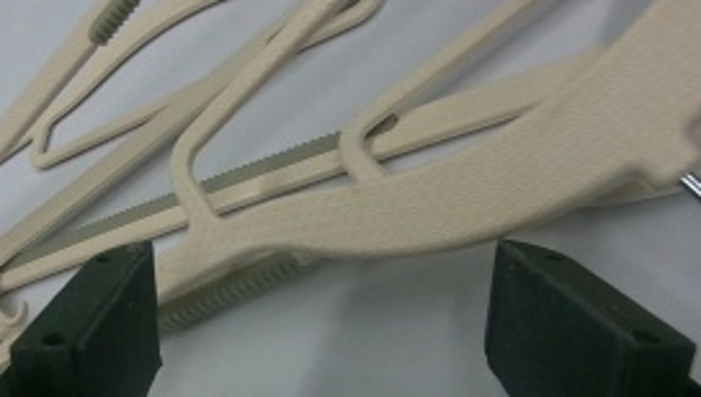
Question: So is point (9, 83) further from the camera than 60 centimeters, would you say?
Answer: No.

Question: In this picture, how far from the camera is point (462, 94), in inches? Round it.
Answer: 6 inches.

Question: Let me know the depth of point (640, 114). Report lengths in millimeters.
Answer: 98 millimeters.

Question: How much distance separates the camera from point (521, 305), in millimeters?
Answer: 87 millimeters.

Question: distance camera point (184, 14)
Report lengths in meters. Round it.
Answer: 0.23 meters.

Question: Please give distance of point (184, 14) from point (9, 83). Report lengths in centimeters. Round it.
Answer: 12 centimeters.

